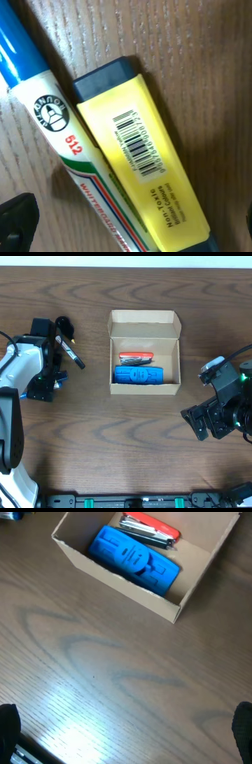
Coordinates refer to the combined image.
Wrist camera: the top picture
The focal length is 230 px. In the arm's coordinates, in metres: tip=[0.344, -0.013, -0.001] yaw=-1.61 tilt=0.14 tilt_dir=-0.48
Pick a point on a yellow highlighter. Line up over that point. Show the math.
Yellow highlighter: at (140, 154)
Going straight down, the gripper lands at: (138, 206)
Error right in the picture ≈ 0.000 m
Error up in the picture ≈ 0.025 m
Picture right, in the arm's axes = (cos(yaw), sin(yaw)) = (cos(-1.61), sin(-1.61)) = (-0.039, -0.999)
Picture up, in the arm's axes = (-sin(yaw), cos(yaw)) = (0.999, -0.039)
Move = error right × picture right + error up × picture up = 0.000 × (-0.039, -0.999) + 0.025 × (0.999, -0.039) = (0.025, -0.001) m
Goal = tip + move = (0.344, -0.013) + (0.025, -0.001) = (0.369, -0.014) m
Distance to move = √(0.025² + (-0.001)²) = 0.025 m
Lined up before the move (within 0.02 m)? 0.025 ≥ 0.02, so no
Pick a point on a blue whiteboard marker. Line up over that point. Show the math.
Blue whiteboard marker: at (49, 120)
Going straight down, the gripper lands at: (138, 206)
Error right in the picture ≈ -0.033 m
Error up in the picture ≈ 0.038 m
Picture right, in the arm's axes = (cos(yaw), sin(yaw)) = (cos(-1.61), sin(-1.61)) = (-0.039, -0.999)
Picture up, in the arm's axes = (-sin(yaw), cos(yaw)) = (0.999, -0.039)
Move = error right × picture right + error up × picture up = -0.033 × (-0.039, -0.999) + 0.038 × (0.999, -0.039) = (0.039, 0.031) m
Goal = tip + move = (0.344, -0.013) + (0.039, 0.031) = (0.383, 0.018) m
Distance to move = √(0.039² + 0.031²) = 0.050 m
Lined up before the move (within 0.02 m)? 0.050 ≥ 0.02, so no
